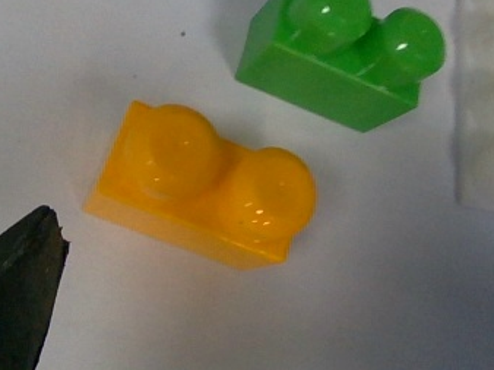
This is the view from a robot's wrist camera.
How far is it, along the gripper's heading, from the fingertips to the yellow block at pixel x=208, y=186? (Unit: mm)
59 millimeters
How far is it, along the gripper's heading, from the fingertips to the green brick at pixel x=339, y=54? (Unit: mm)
119 millimeters
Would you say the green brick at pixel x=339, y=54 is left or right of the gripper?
Right
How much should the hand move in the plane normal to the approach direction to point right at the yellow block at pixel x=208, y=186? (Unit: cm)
Left 2.0 centimeters; down 3.4 centimeters
